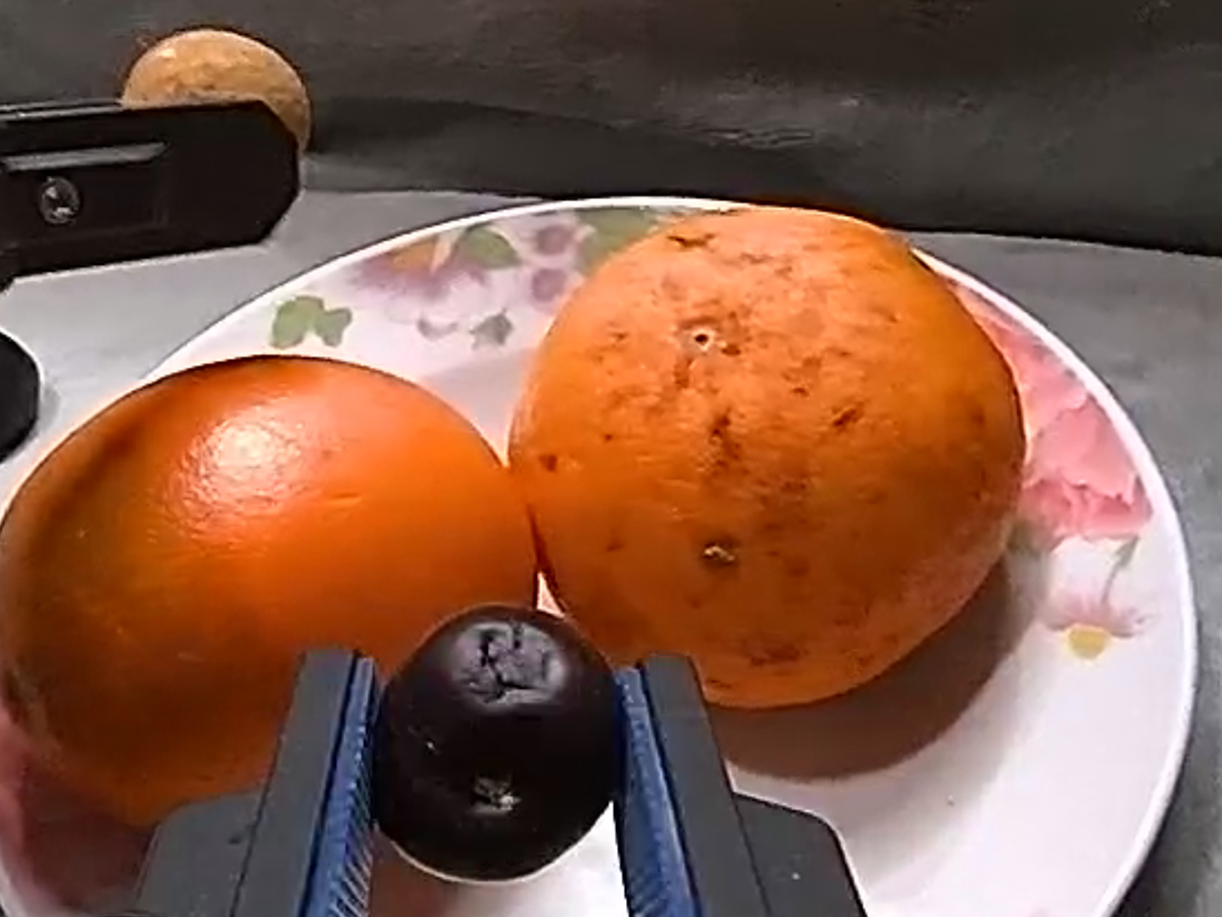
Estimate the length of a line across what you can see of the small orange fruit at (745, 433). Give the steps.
Real span ≈ 6.9 cm
Opposite edges: (608, 262), (915, 645)
Span in pixels = sqrt((915 - 608)^2 + (645 - 262)^2) = 491 px
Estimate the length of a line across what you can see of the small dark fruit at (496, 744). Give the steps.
Real span ≈ 2.3 cm
Opposite edges: (496, 607), (496, 880)
Span in pixels = 880 - 607 = 273 px
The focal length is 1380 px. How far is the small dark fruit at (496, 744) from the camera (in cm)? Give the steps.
Distance from the camera = focal length * real span / span in pixels = 1380 * 2.3 / 273 = 11.6 cm
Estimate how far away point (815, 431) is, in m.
0.169
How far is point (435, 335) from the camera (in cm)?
25.5
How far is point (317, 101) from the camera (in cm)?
33.6
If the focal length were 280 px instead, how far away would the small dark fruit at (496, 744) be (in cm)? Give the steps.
Distance from the camera = focal length * real span / span in pixels = 280 * 2.3 / 273 = 2.4 cm
